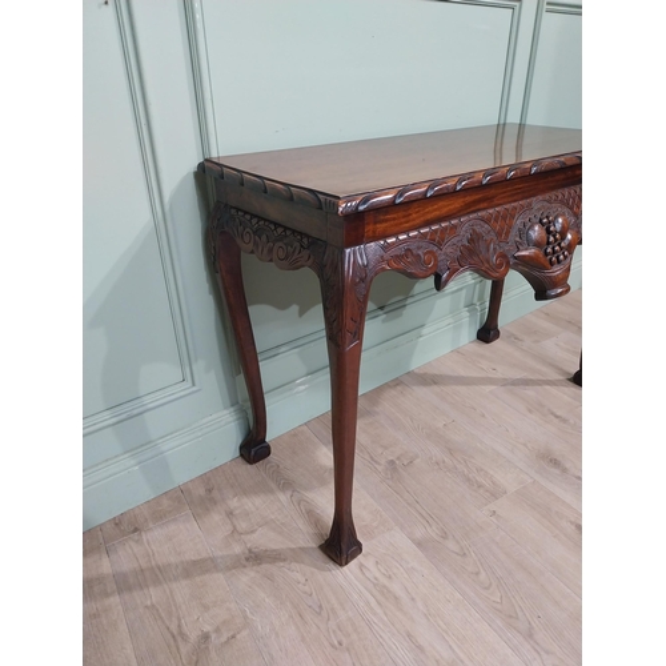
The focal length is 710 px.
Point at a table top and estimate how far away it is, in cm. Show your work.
Pixel: (400, 165)
Edges: (208, 173), (581, 147)
Apparent size = sqrt((581 - 208)**2 + (173 - 147)**2) = 374 px
Actual size ~ 81.5 cm
Depth = focal length * actual size / apparent size = 710 * 81.5 / 374 = 154.7 cm
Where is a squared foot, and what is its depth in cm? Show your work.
Pixel: (341, 548)
Edges: (321, 545), (362, 550)
Apparent size = sqrt((362 - 321)**2 + (550 - 545)**2) = 41 px
Actual size ~ 9.8 cm
Depth = focal length * actual size / apparent size = 710 * 9.8 / 41 = 169.7 cm
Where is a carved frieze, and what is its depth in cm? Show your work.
Pixel: (420, 253)
Edges: (212, 251), (580, 240)
Apparent size = sqrt((580 - 212)**2 + (251 - 240)**2) = 368 px
Actual size ~ 79.1 cm
Depth = focal length * actual size / apparent size = 710 * 79.1 / 368 = 152.6 cm
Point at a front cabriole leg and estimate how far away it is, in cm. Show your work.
Pixel: (344, 382)
Edges: (344, 249), (344, 564)
Apparent size = 564 - 249 = 315 px
Actual size ~ 63.6 cm
Depth = focal length * actual size / apparent size = 710 * 63.6 / 315 = 143.4 cm
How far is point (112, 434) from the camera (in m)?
1.765
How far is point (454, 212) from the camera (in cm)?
148.5
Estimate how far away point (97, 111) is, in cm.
149.3
